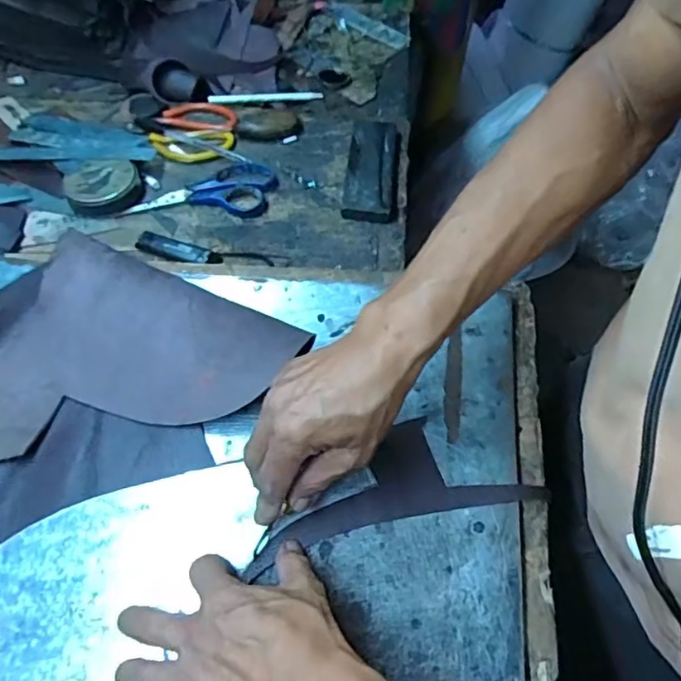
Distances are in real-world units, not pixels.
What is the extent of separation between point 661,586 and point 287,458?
0.215 metres

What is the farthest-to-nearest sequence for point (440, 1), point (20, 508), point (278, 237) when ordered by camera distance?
point (440, 1) > point (278, 237) > point (20, 508)

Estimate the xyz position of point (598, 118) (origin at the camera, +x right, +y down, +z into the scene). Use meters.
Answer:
(0.155, -0.133, 0.345)

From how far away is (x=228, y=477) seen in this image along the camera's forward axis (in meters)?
0.427

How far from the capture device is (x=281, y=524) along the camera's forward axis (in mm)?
407

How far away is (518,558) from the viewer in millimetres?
389

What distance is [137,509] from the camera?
41.9cm

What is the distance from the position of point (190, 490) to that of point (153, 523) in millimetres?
34

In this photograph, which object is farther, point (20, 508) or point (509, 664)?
point (20, 508)

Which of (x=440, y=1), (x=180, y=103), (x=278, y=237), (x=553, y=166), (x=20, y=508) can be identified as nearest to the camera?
(x=553, y=166)

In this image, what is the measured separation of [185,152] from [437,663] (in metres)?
0.561

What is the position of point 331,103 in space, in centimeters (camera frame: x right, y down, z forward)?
(-1.1, -30.4, 73.7)

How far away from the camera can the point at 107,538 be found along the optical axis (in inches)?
16.03

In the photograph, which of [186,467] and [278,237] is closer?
[186,467]

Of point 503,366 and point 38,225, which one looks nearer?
point 503,366

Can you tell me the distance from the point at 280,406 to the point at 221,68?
1.850 ft

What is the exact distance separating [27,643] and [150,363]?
202 millimetres

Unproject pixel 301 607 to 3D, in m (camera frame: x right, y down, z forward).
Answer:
(-0.021, 0.145, 0.310)

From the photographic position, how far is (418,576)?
39.2 cm

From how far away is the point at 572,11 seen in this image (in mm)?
1758

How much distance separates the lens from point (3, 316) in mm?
508

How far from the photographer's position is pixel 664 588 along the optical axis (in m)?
0.302

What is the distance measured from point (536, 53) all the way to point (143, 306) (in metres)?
1.858
